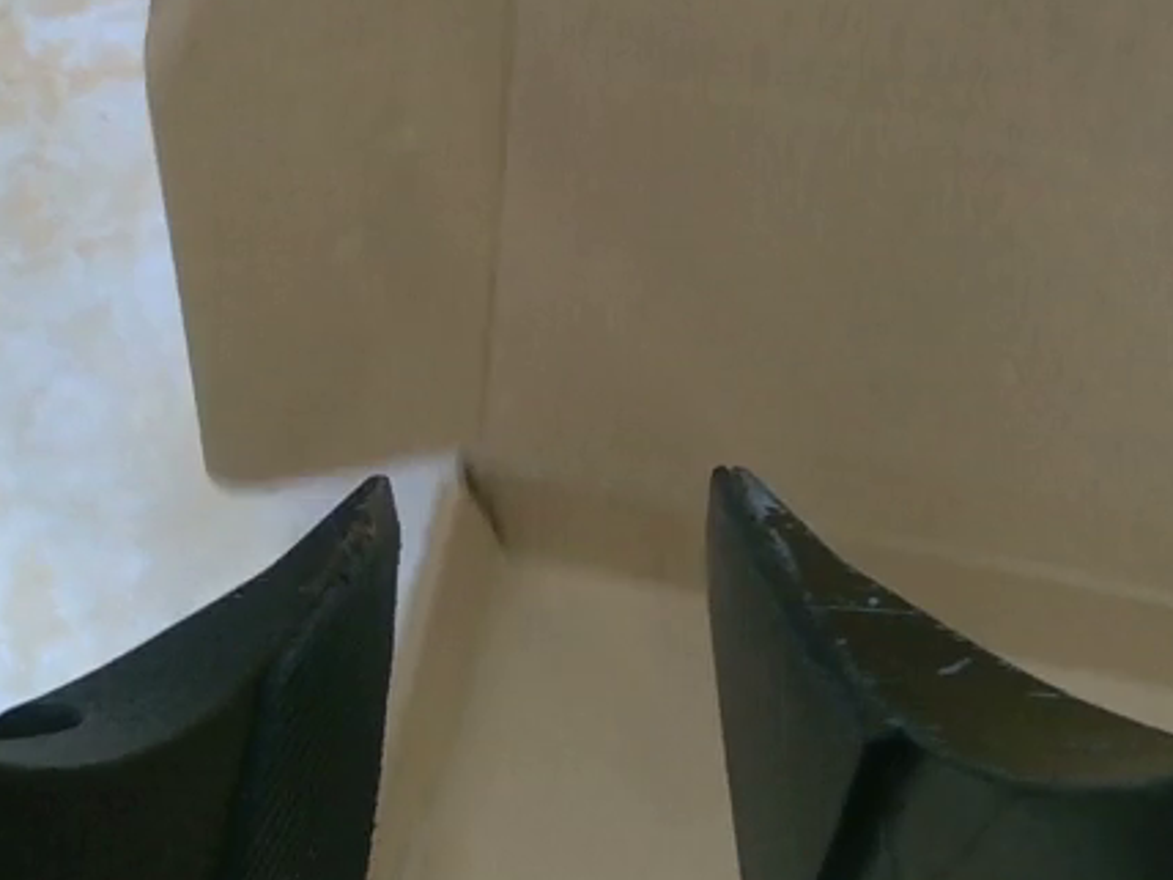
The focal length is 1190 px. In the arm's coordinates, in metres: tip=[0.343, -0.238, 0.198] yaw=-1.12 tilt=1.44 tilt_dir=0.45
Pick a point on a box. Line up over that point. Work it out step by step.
Box: at (963, 100)
Spot straight below the gripper: (551, 796)
Error right in the image ≈ 0.062 m
Error up in the image ≈ 0.066 m
Image right, in the arm's axes = (cos(yaw), sin(yaw)) = (cos(-1.12), sin(-1.12)) = (0.436, -0.900)
Image up, in the arm's axes = (-sin(yaw), cos(yaw)) = (0.900, 0.436)
Move = error right × image right + error up × image up = 0.062 × (0.436, -0.900) + 0.066 × (0.900, 0.436) = (0.086, -0.027) m
Goal = tip + move = (0.343, -0.238) + (0.086, -0.027) = (0.429, -0.265) m
Length of the move = √(0.086² + (-0.027)²) = 0.090 m
Lined up before the move (within 0.02 m)? 0.090 ≥ 0.02, so no
